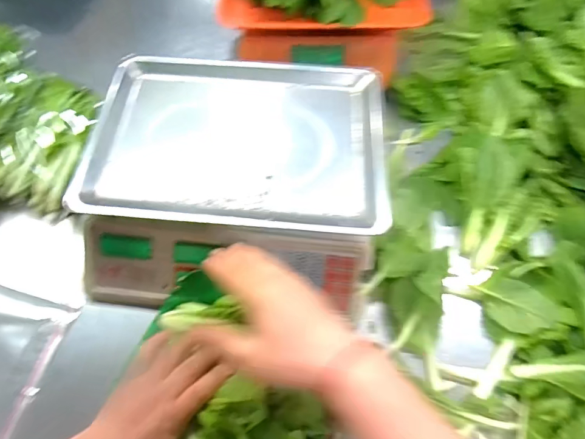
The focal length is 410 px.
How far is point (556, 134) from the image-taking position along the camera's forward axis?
0.586 metres

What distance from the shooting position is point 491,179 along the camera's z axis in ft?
1.855

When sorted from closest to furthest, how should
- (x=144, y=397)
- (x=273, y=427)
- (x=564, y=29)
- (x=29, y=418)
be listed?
1. (x=273, y=427)
2. (x=144, y=397)
3. (x=29, y=418)
4. (x=564, y=29)

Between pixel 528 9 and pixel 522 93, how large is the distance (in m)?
0.225

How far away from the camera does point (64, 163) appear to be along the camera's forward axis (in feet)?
1.667

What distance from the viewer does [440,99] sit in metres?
0.650

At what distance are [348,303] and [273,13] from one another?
41.5cm

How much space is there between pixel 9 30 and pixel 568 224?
0.876 m

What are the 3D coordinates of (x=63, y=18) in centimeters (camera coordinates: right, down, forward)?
(-61.9, -54.2, 105.6)

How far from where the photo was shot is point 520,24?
723 millimetres

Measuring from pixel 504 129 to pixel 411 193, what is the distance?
0.162 meters

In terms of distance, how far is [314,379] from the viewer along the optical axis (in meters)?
0.273

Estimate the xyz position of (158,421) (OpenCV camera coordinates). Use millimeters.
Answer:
(-120, 180, 355)

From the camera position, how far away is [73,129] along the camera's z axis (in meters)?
0.518

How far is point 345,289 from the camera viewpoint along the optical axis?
464 mm

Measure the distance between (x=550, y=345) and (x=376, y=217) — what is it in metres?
0.241

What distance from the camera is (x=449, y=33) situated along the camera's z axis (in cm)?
74.4

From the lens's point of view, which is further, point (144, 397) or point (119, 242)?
point (119, 242)

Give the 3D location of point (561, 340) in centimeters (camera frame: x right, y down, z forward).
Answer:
(28.9, 13.1, 46.7)

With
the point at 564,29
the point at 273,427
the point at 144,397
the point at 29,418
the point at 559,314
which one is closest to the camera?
the point at 273,427

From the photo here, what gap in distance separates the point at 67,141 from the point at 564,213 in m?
0.668

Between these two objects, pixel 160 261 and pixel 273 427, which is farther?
pixel 160 261

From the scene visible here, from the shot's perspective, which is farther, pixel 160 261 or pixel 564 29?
pixel 564 29
